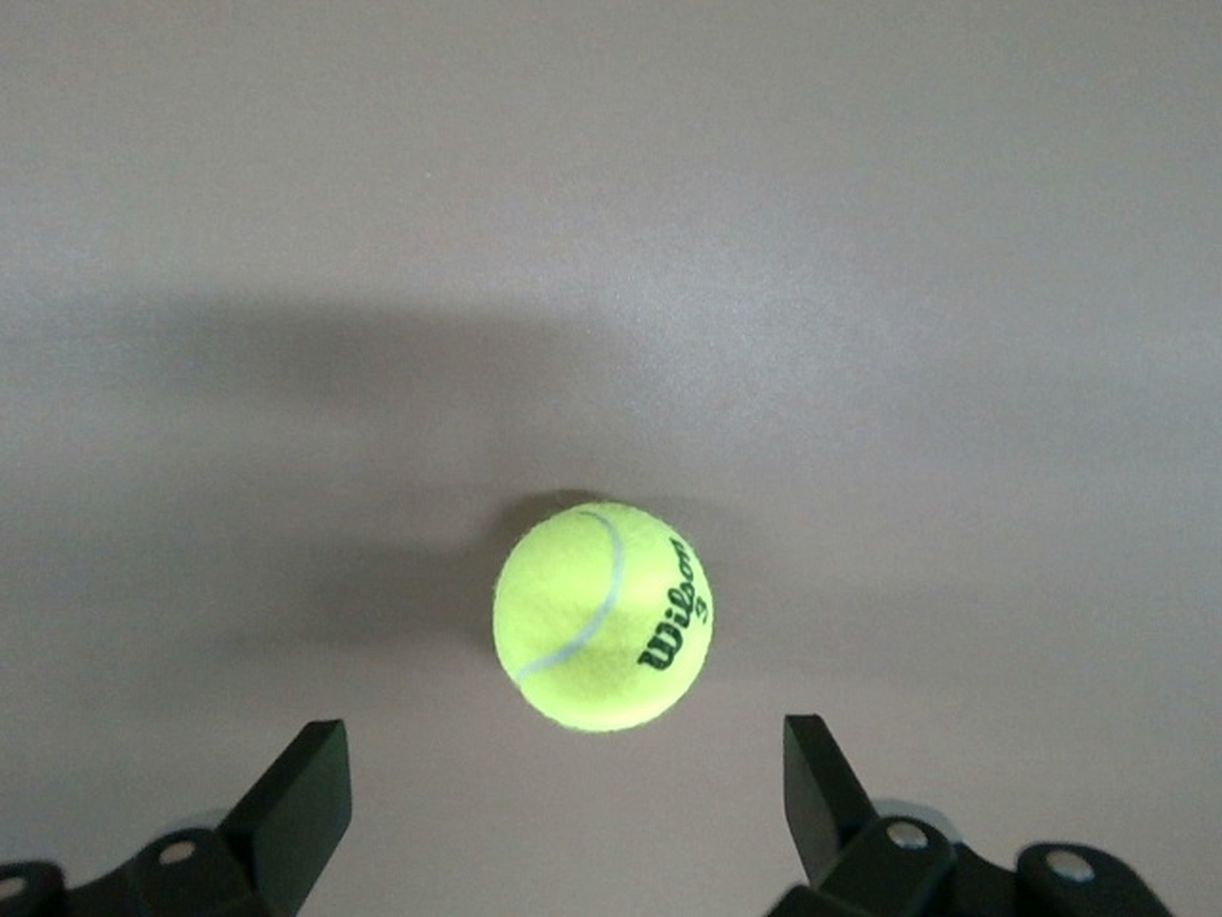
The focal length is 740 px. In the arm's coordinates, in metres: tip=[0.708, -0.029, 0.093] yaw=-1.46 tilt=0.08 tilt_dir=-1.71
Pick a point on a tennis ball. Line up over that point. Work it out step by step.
Tennis ball: at (604, 600)
Going straight down, the gripper lands at: (564, 655)
Offset right in the image ≈ 0.011 m
Offset up in the image ≈ 0.015 m
Image right, in the arm's axes = (cos(yaw), sin(yaw)) = (cos(-1.46), sin(-1.46)) = (0.111, -0.994)
Image up, in the arm's axes = (-sin(yaw), cos(yaw)) = (0.994, 0.111)
Move = offset right · image right + offset up · image up = 0.011 · (0.111, -0.994) + 0.015 · (0.994, 0.111) = (0.016, -0.009) m
Goal = tip + move = (0.708, -0.029) + (0.016, -0.009) = (0.724, -0.038) m
Distance to move = √(0.016² + (-0.009)²) = 0.018 m
Lined up before moving (within 0.02 m)? 0.018 < 0.02, so yes
